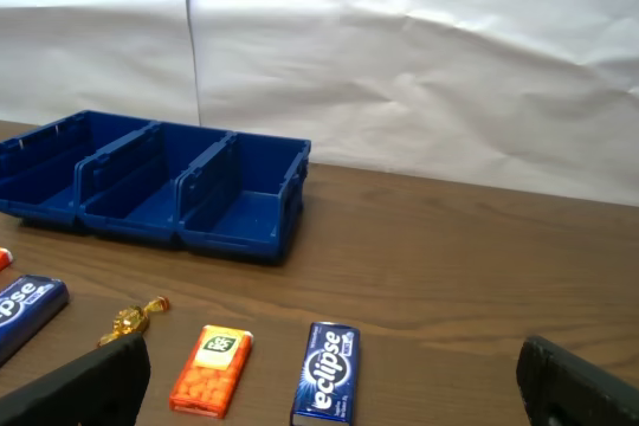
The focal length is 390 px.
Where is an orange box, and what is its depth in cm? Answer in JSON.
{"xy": [210, 378], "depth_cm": 26.0}
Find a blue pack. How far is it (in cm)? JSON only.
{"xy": [324, 395], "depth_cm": 24.4}
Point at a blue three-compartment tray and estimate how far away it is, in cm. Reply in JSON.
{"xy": [146, 179], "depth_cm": 46.4}
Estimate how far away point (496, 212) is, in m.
0.543
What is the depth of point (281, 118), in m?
0.594
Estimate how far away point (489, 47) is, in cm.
51.2
